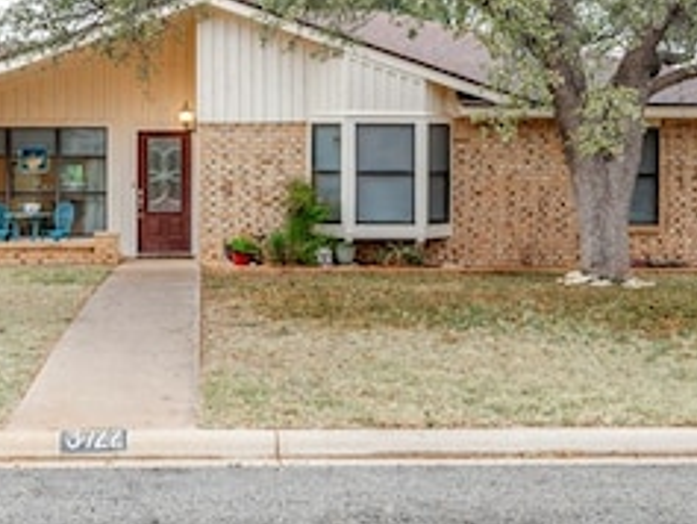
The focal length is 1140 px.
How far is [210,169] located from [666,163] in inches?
291

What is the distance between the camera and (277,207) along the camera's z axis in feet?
58.5

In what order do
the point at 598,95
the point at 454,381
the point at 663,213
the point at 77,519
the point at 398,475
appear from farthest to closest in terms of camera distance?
the point at 663,213
the point at 598,95
the point at 454,381
the point at 398,475
the point at 77,519

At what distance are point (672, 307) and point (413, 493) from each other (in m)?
7.91

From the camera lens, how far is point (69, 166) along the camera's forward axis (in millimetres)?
19645

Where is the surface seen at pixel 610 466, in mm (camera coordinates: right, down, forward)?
(1434, 1122, 6606)

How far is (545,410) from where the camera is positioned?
750 cm

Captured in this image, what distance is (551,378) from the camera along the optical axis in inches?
340

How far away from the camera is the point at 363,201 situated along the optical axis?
17885mm

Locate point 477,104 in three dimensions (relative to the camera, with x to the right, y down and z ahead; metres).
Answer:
(1.99, -2.47, 17.92)

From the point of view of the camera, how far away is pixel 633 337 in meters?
10.8

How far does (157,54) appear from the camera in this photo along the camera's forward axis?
18.1 metres

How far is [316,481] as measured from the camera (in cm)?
611

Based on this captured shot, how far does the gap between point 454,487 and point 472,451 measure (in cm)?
75

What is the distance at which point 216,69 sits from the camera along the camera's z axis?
57.4 ft

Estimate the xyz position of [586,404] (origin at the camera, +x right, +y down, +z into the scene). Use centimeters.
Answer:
(153, 92, 772)

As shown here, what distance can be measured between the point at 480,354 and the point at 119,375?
301 cm

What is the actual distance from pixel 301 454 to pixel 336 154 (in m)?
11.5

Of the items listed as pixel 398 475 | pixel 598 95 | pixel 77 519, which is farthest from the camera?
pixel 598 95

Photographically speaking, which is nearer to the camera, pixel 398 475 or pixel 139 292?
pixel 398 475

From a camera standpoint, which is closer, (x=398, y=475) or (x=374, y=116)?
(x=398, y=475)

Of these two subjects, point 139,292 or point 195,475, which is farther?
point 139,292

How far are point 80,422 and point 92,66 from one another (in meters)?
13.2
